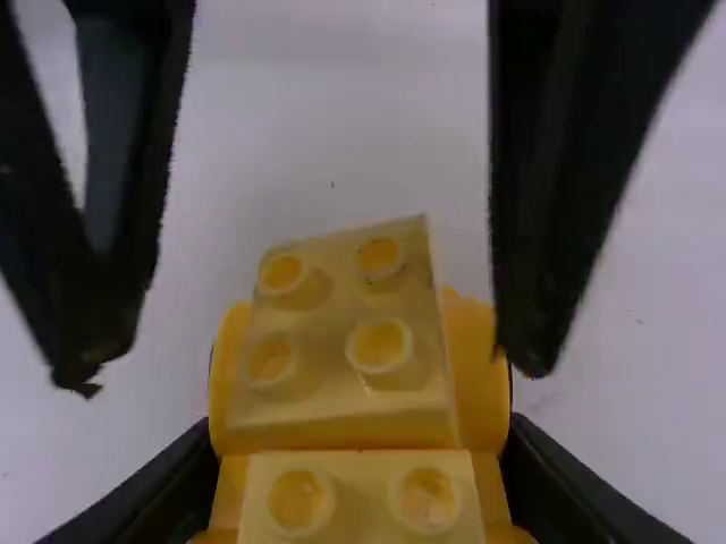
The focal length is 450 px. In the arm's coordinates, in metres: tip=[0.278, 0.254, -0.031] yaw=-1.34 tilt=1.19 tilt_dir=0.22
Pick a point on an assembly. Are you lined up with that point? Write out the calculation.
Assembly: at (343, 341)
Where the gripper would land if lowered straight down: (367, 440)
Error right in the picture ~ -0.005 m
Error up in the picture ~ 0.002 m
Picture right, in the arm's axes = (cos(yaw), sin(yaw)) = (cos(-1.34), sin(-1.34)) = (0.229, -0.973)
Picture up, in the arm's axes = (-sin(yaw), cos(yaw)) = (0.973, 0.229)
Move = error right * picture right + error up * picture up = -0.005 * (0.229, -0.973) + 0.002 * (0.973, 0.229) = (0.001, 0.005) m
Target = tip + move = (0.278, 0.254) + (0.001, 0.005) = (0.279, 0.259) m
Length of the move = sqrt(0.001**2 + 0.005**2) = 0.005 m
Lined up (within 0.02 m)? 0.005 < 0.02, so yes
